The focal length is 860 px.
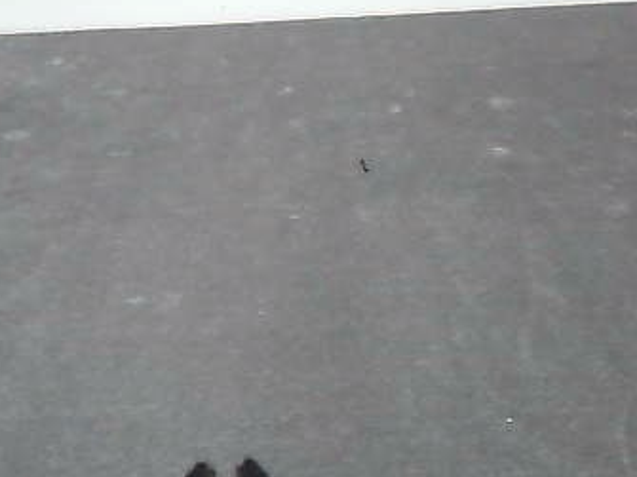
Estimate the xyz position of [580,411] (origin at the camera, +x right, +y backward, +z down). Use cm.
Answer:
(9.1, -31.1, 6.1)

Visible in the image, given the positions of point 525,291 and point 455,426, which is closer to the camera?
point 455,426

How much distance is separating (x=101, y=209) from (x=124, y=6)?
311 millimetres

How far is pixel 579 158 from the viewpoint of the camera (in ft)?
1.606

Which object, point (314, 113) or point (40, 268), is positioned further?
point (314, 113)

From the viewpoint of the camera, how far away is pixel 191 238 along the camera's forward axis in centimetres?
41.8

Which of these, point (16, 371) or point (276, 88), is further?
point (276, 88)

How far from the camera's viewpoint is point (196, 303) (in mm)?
369

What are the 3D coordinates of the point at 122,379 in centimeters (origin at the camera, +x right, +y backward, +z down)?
(-7.5, -32.4, 5.4)

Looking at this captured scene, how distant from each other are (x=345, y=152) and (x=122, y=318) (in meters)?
0.191

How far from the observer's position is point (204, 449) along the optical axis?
0.292 m

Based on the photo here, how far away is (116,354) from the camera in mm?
337

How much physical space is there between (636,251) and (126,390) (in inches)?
9.28

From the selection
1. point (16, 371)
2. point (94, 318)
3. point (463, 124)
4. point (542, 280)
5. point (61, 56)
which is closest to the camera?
point (16, 371)

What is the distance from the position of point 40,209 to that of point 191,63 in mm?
233

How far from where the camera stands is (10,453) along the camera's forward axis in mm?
288

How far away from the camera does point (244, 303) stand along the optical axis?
369 mm

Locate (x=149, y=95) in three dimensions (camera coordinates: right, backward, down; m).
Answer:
(-0.115, -0.583, -0.097)

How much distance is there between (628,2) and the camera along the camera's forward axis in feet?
2.404

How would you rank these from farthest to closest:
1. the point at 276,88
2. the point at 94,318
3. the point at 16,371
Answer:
the point at 276,88 > the point at 94,318 > the point at 16,371

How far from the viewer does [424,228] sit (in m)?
0.425

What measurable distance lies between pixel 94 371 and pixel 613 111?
36.5 centimetres

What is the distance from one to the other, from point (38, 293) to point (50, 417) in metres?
0.086
